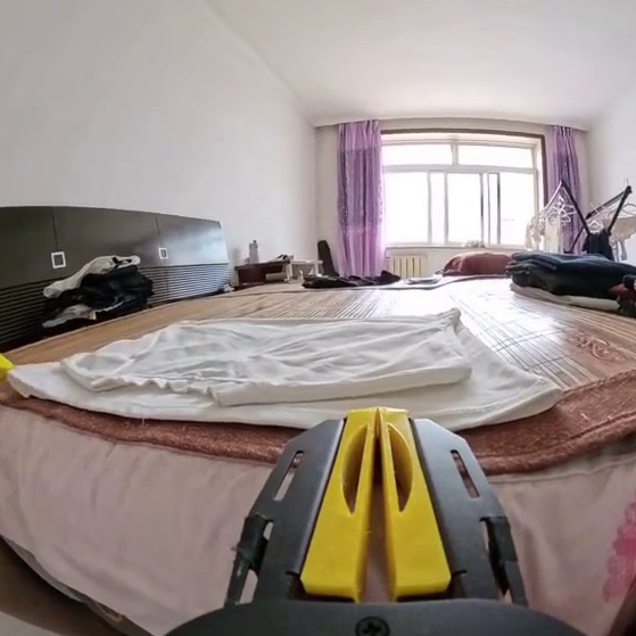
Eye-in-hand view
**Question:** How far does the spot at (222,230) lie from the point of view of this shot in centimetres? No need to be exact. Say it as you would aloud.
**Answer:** three hundred twenty-seven centimetres

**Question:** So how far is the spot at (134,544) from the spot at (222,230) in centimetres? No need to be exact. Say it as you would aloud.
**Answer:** three hundred thirty-seven centimetres

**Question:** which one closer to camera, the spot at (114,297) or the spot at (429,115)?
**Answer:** the spot at (114,297)

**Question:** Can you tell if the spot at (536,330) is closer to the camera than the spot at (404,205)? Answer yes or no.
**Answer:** yes

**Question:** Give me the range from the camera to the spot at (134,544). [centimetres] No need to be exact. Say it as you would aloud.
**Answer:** nineteen centimetres

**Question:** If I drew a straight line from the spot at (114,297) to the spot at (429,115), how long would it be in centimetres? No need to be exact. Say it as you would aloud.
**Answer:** five hundred forty-eight centimetres

